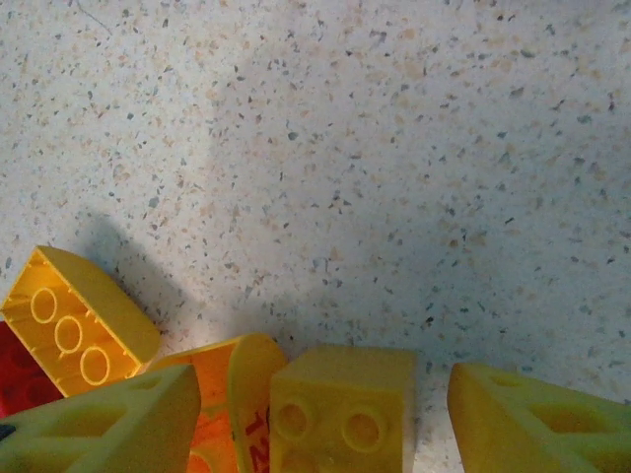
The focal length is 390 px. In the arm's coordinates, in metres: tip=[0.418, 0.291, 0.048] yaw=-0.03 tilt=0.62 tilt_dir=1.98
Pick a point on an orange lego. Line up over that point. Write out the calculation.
Orange lego: at (84, 330)
Spot straight below the gripper: (322, 383)
Gap right in the image: about -0.091 m
Gap up in the image: about 0.008 m
Image right, in the arm's axes = (cos(yaw), sin(yaw)) = (cos(-0.03), sin(-0.03)) = (1.000, -0.030)
Image up, in the arm's axes = (-sin(yaw), cos(yaw)) = (0.030, 1.000)
Move = gap right * image right + gap up * image up = -0.091 * (1.000, -0.030) + 0.008 * (0.030, 1.000) = (-0.091, 0.011) m
Goal = tip + move = (0.418, 0.291) + (-0.091, 0.011) = (0.327, 0.302) m
Distance to move = sqrt((-0.091)^2 + 0.011^2) = 0.092 m
Lined up to begin with (within 0.02 m)? 0.092 >= 0.02, so no
